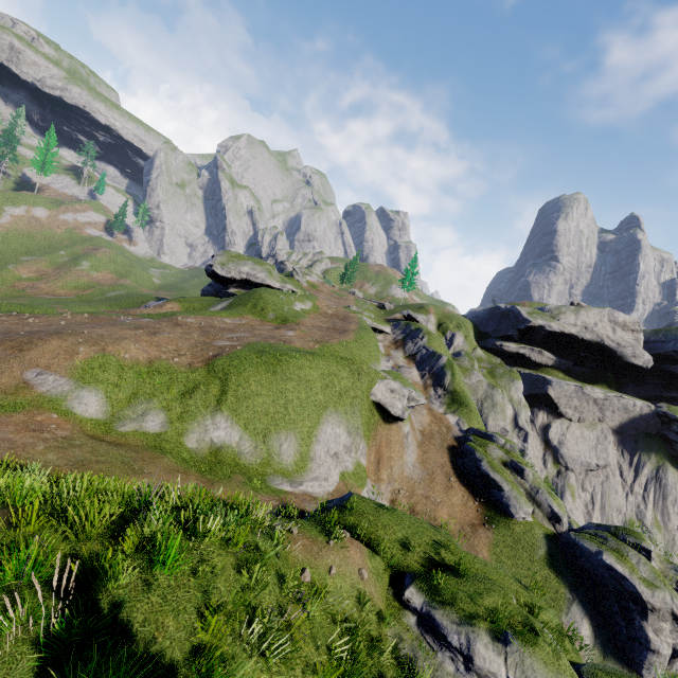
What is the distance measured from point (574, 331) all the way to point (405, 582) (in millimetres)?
55625

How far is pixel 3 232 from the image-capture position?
67.9 meters

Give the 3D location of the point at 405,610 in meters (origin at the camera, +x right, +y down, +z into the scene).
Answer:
(2.05, 8.40, 10.48)

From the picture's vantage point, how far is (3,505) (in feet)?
23.9

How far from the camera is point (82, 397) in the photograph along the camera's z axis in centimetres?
1675

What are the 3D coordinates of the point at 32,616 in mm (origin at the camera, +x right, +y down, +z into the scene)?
(-4792, 4329, 5297)

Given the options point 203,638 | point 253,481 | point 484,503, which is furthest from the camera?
point 484,503

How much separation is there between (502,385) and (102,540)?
50388 millimetres

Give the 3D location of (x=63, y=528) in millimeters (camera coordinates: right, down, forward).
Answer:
(-5441, 3728, 6684)

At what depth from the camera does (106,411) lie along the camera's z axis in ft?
56.1

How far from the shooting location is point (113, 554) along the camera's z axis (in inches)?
261

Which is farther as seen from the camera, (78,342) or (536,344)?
(536,344)

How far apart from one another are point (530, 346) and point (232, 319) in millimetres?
47582

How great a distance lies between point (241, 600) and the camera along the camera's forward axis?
683 centimetres

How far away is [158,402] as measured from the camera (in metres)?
18.7

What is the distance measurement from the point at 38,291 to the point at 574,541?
79267 mm

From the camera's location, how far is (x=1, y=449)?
1216cm

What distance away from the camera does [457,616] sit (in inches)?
398

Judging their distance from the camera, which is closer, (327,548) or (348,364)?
(327,548)

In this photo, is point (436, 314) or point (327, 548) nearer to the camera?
point (327, 548)

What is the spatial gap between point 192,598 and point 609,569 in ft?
76.7

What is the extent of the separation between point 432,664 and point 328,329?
28.6 metres

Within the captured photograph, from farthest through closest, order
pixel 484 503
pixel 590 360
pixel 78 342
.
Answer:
pixel 590 360, pixel 484 503, pixel 78 342
